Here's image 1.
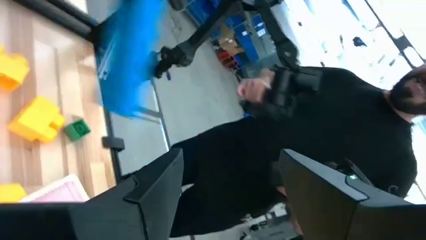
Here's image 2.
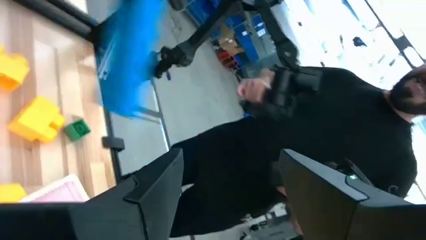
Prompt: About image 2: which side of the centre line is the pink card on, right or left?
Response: left

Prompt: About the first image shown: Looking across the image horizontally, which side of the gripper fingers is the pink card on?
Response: left

